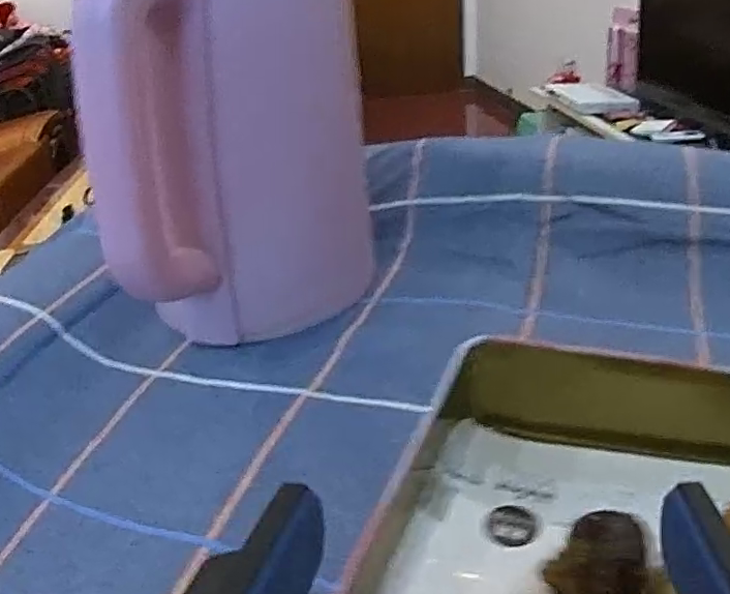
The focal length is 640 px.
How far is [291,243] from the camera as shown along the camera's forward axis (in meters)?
0.32

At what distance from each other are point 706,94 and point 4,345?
184.3 cm

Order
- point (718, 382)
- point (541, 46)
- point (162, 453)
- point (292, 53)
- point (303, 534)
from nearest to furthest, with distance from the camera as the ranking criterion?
point (303, 534), point (718, 382), point (162, 453), point (292, 53), point (541, 46)

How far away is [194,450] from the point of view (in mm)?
256

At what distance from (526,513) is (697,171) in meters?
0.25

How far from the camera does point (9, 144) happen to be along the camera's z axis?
110.01 inches

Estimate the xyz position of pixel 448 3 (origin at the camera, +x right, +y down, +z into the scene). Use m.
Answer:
(0.496, -2.013, 3.986)

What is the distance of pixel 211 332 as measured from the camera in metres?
0.33

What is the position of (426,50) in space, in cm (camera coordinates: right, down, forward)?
(37.1, -170.0, 411.9)

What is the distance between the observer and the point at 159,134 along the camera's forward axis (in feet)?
0.91

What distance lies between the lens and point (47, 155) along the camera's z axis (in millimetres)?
2855

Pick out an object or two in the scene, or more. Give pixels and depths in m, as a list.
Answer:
- tin tray (661,386): 0.206 m

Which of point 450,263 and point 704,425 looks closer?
point 704,425

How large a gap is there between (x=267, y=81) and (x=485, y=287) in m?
0.16

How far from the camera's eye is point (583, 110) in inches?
75.71

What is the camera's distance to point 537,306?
326mm

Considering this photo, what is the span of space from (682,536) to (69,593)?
20.3cm

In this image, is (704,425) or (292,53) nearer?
(704,425)
